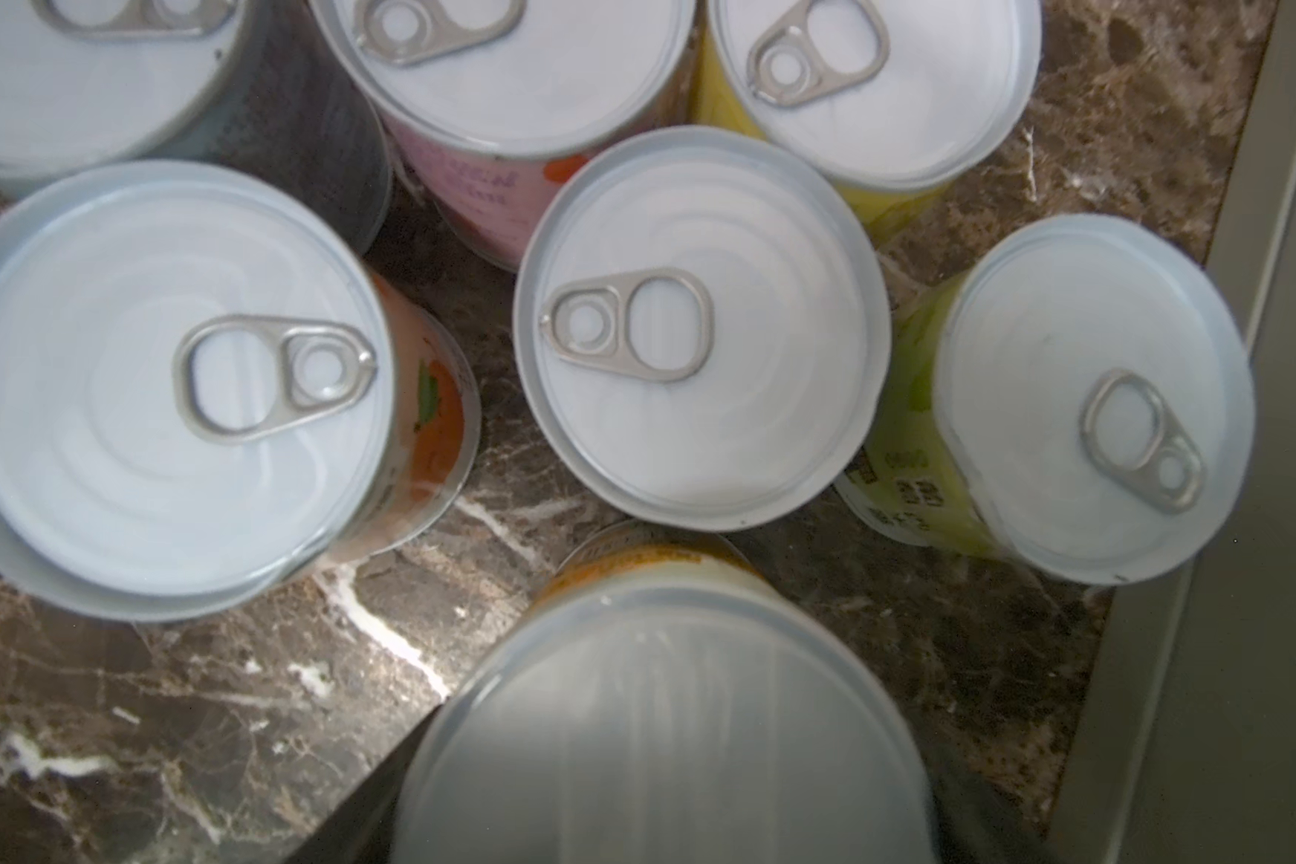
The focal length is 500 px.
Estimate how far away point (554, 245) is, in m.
0.097
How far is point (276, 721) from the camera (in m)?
0.142
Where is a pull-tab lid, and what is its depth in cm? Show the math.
Pixel: (1094, 397)
Edges: (1018, 233), (1179, 564)
Size in the image = √((1179 - 1018)² + (564 - 233)²) = 368 px
Real size ≈ 7.5 cm
Depth = focal length · real size / size in the image = 500 · 7.5 / 368 = 10.2 cm
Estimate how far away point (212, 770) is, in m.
0.139
